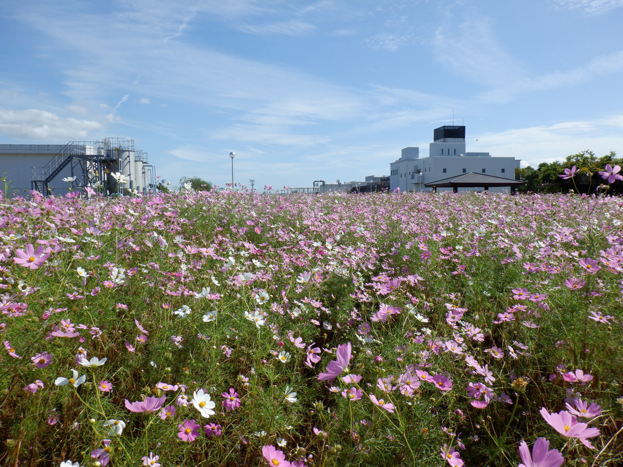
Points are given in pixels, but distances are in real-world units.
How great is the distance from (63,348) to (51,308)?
17 centimetres

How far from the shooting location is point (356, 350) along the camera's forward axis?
1.79 meters

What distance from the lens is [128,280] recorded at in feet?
6.24

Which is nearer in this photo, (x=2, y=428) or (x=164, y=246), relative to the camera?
(x=2, y=428)

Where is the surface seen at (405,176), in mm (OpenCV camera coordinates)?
(13855, -8448, 54188)

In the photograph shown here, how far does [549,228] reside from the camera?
3.47 metres

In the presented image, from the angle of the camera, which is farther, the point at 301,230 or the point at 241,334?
the point at 301,230

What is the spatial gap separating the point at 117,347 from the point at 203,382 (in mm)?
493

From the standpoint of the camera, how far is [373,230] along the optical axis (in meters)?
3.90

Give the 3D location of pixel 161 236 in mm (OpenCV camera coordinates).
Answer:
(-894, 19, 2188)

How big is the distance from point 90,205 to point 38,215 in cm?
104

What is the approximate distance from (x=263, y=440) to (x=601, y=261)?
1.69 m

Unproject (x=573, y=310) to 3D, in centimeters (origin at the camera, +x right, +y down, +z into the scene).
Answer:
(119, 35, 165)

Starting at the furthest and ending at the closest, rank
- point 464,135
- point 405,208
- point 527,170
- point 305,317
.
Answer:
point 464,135, point 527,170, point 405,208, point 305,317

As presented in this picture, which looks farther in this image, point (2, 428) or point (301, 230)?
point (301, 230)

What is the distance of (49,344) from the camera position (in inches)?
52.3

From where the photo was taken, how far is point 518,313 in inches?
77.6

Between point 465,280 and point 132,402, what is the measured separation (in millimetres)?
2049

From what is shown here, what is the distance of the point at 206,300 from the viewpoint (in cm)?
186

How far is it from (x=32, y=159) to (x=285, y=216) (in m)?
29.9

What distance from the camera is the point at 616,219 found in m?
3.16

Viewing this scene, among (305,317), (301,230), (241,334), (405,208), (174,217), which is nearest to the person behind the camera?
(241,334)

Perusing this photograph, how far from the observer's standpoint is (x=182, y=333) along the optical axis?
1.70 meters
